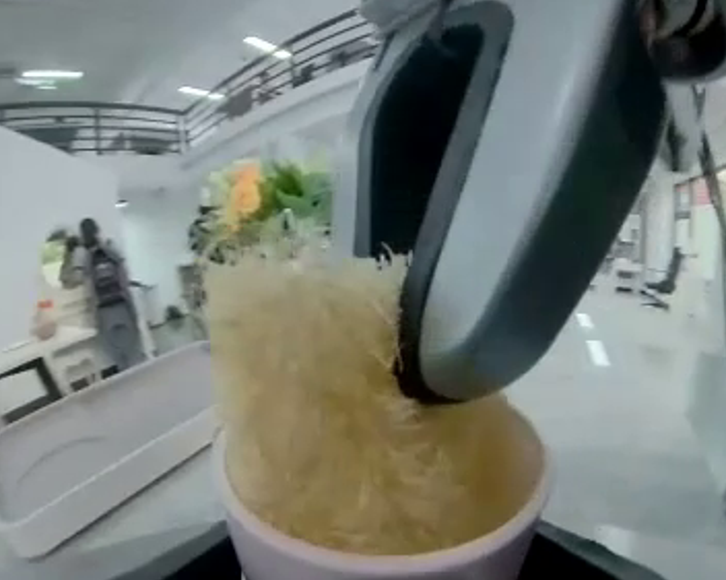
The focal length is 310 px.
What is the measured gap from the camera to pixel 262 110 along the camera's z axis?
376.9cm

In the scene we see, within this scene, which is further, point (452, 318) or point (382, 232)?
point (382, 232)

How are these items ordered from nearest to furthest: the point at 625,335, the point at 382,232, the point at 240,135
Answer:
the point at 382,232 → the point at 625,335 → the point at 240,135

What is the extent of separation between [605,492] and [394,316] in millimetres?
189

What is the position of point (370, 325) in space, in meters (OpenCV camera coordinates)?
(0.001, 0.007, 0.065)

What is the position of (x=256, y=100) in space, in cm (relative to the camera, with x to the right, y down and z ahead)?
(-146.0, -270.5, 416.3)

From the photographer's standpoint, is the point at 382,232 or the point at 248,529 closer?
the point at 248,529

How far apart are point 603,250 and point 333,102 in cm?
393.3

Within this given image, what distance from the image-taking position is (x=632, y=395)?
0.763ft

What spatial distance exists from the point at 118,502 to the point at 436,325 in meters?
0.238

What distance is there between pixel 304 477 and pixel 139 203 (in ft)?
17.705

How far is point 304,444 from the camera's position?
2.44 inches

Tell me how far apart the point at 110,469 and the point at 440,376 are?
223 mm

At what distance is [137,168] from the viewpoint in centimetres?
404.9

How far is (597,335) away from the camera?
0.415 metres

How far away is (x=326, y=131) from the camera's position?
3529mm

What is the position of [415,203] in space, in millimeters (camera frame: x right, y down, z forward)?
(17, -30, 106)

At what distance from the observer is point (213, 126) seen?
4.583 metres

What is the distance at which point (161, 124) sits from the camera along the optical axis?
174.23 inches

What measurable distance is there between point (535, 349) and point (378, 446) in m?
0.040

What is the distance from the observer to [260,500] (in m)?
0.050

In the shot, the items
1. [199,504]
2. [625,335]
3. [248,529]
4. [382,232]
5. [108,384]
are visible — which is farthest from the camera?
[625,335]

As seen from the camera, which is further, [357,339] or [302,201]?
[302,201]
